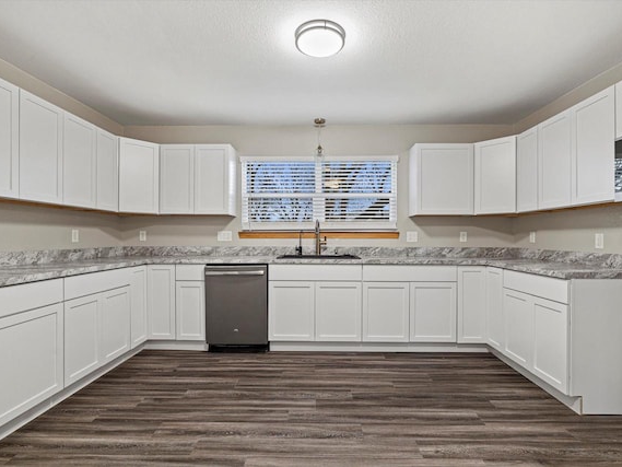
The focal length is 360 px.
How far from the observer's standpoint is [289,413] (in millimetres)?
2346

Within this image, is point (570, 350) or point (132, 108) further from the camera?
point (132, 108)

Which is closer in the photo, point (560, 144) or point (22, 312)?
point (22, 312)

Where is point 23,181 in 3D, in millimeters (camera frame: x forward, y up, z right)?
(2470, 360, -1973)

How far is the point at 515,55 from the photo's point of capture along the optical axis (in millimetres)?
2600

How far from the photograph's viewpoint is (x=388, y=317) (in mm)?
3564

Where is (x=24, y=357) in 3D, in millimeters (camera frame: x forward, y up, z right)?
(2117, -727, -1684)

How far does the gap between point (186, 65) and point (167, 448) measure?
259 cm

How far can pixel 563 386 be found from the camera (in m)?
2.39

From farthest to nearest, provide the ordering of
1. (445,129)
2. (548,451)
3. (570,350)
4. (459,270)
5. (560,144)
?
(445,129)
(459,270)
(560,144)
(570,350)
(548,451)

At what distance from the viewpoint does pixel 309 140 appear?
4.25 meters

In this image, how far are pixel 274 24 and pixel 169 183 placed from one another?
7.55 ft

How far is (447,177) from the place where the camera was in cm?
388

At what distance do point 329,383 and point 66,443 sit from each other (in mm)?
1721

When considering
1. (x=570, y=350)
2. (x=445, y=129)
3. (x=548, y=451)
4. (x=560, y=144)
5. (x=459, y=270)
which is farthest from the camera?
(x=445, y=129)

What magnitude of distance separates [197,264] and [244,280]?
0.51m

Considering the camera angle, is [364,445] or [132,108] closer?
[364,445]

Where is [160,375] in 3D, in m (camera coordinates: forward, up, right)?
(2.98, -1.18, -1.25)

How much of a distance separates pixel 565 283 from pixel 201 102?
11.1 ft

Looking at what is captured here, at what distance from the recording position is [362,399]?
255 centimetres

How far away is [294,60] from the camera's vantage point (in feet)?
8.81

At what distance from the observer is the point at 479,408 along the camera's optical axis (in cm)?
243

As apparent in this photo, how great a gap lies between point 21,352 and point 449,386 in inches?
113
